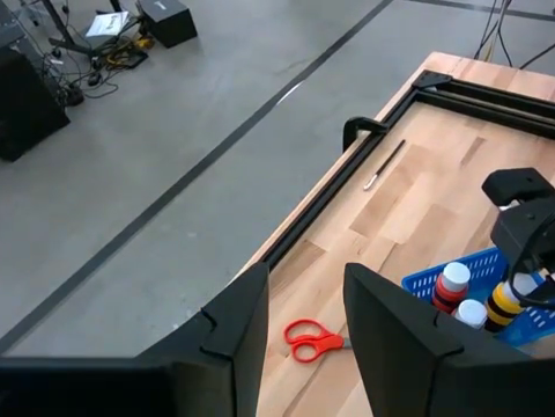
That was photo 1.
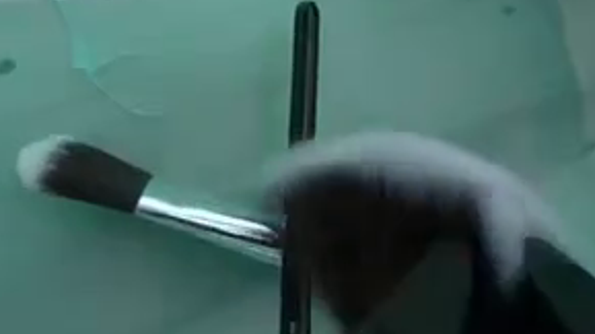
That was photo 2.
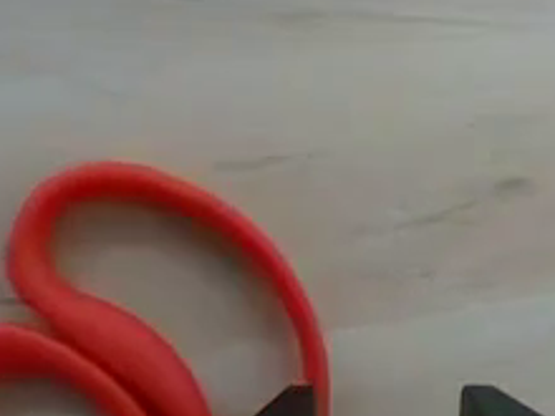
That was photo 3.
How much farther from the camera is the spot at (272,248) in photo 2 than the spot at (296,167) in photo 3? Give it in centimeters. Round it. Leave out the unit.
3
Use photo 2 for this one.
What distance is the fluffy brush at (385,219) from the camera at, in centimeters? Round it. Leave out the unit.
13
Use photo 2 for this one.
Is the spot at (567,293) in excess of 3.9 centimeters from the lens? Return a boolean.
true
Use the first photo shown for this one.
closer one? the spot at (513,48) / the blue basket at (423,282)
blue basket at (423,282)
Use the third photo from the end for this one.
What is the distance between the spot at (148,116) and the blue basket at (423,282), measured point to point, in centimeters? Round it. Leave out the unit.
230
